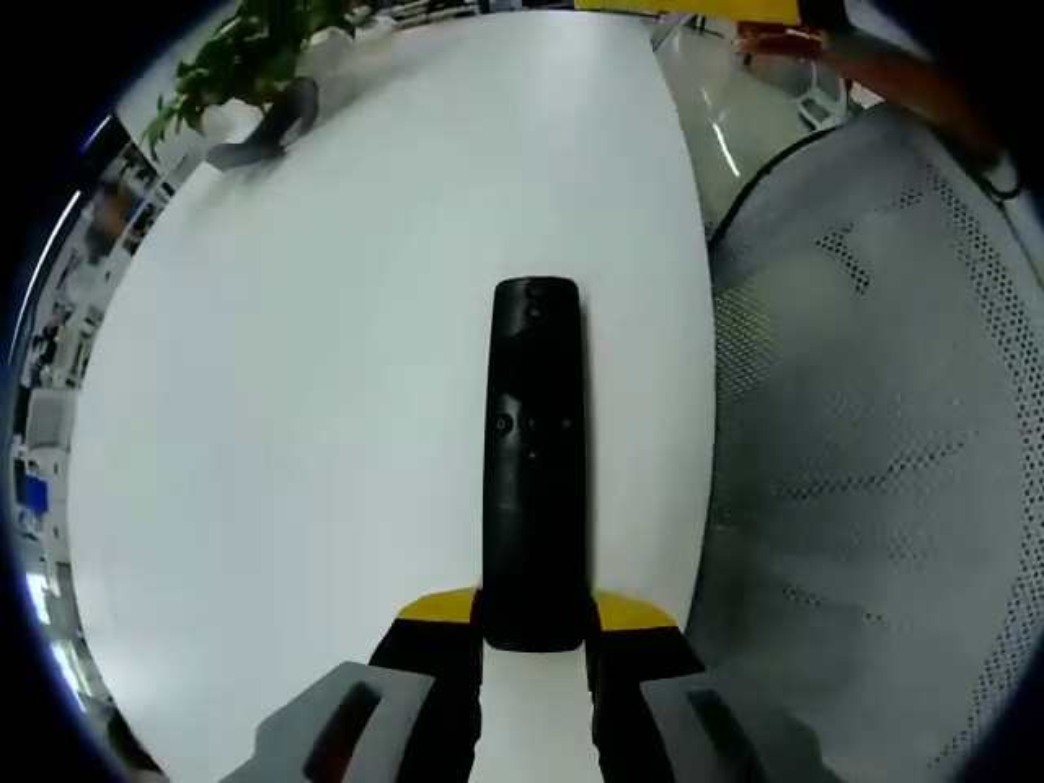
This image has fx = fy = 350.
I'm curious how wide the long black remote control is.

roughly 3.3 centimetres

i need the depth for the long black remote control

roughly 10.4 centimetres

